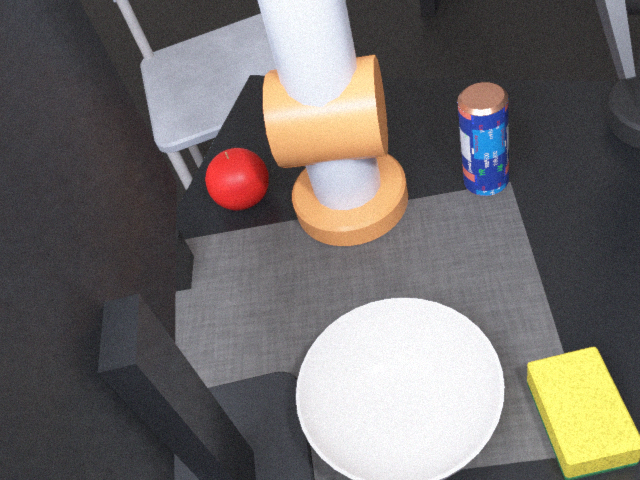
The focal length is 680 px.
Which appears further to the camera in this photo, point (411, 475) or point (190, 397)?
point (411, 475)

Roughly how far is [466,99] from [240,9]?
227.6cm

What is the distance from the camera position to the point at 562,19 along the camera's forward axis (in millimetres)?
2310

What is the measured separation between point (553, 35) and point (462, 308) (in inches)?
71.96

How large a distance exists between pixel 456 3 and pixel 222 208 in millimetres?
1910

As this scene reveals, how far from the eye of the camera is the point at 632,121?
0.795 m

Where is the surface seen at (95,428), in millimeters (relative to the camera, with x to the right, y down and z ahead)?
(-134, 113, 407)

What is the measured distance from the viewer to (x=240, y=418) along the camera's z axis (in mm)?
687

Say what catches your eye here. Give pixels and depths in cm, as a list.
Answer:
- sponge [583,414]: 58.5 cm
- can [484,138]: 74.0 cm
- bowl [400,391]: 67.4 cm

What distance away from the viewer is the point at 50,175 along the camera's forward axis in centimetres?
43.0

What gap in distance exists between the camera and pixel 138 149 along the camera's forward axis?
623 mm

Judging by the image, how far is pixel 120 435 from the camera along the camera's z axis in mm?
438

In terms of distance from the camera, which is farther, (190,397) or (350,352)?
(350,352)

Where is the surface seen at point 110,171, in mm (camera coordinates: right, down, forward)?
(-165, -54, 538)

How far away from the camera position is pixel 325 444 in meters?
0.617

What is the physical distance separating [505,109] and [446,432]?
1.111 ft

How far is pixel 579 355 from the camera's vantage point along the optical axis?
0.619 metres

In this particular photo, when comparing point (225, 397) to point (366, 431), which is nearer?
point (366, 431)
